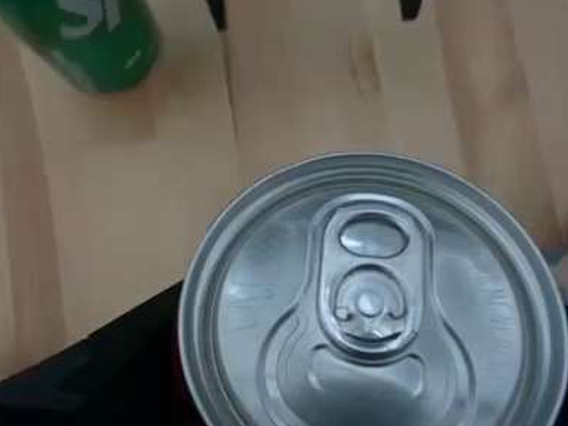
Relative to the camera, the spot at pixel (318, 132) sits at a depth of 0.29 meters.
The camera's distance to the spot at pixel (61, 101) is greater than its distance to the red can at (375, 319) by 0.22 meters.
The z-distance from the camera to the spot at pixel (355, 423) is 0.07 meters.
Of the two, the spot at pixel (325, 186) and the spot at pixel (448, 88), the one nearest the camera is the spot at pixel (325, 186).
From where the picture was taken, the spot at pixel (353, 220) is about 0.08 meters away.
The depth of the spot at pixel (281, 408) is 0.07 meters.
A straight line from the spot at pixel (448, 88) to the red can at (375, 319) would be 0.26 meters long.
